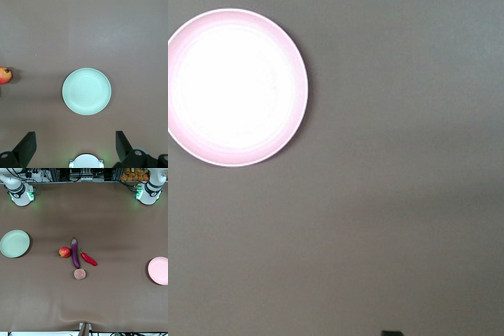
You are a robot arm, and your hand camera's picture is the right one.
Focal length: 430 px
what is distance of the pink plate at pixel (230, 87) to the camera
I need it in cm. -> 55.7 centimeters.
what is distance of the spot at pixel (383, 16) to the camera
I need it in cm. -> 56.6 centimeters.
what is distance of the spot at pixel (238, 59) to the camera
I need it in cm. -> 55.2 centimeters.
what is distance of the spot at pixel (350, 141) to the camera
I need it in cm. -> 58.6 centimeters.
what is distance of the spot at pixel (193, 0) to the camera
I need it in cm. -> 54.2 centimeters.
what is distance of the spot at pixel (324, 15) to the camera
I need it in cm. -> 55.9 centimeters.
